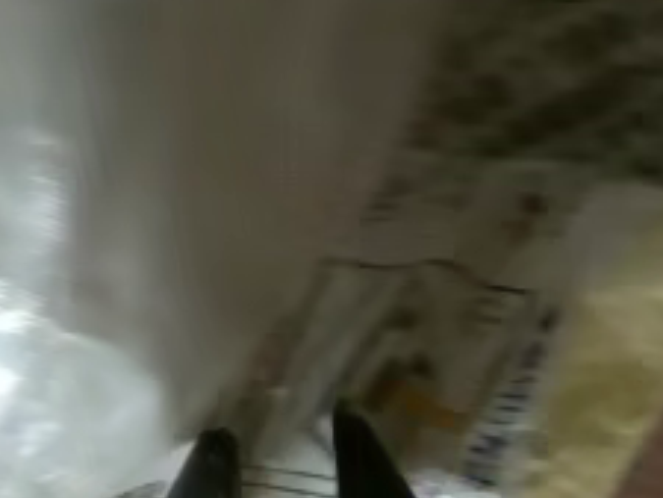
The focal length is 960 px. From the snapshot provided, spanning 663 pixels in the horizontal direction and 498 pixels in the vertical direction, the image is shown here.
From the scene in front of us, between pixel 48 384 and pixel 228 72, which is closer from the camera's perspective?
pixel 228 72

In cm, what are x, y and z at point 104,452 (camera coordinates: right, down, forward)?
(-2.9, 2.5, 12.1)

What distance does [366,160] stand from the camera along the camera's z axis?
98 mm

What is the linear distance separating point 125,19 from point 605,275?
5.7 cm

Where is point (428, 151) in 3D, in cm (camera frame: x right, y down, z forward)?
(1.0, -1.0, 9.7)

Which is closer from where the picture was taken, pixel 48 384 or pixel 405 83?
pixel 405 83

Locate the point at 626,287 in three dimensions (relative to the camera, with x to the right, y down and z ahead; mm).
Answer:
(31, 4, 107)

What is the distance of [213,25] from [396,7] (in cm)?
1.8

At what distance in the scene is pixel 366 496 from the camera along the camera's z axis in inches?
3.08

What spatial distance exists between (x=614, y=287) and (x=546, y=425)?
0.022m

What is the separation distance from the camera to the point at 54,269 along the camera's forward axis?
11.0 cm

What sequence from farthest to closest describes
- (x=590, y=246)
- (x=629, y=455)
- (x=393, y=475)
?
1. (x=629, y=455)
2. (x=590, y=246)
3. (x=393, y=475)

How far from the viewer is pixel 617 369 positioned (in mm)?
115

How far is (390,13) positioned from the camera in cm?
8.9

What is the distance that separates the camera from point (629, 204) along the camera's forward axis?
0.100 metres

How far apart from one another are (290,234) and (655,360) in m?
0.045

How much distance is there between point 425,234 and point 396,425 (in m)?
0.027

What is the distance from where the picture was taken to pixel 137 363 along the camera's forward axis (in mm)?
115

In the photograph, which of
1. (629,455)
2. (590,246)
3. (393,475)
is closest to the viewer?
(393,475)

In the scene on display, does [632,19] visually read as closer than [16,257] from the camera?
Yes

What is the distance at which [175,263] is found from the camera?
10.8 cm

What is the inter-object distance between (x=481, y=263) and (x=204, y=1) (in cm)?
4.0

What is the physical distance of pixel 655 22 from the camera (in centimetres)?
8.7
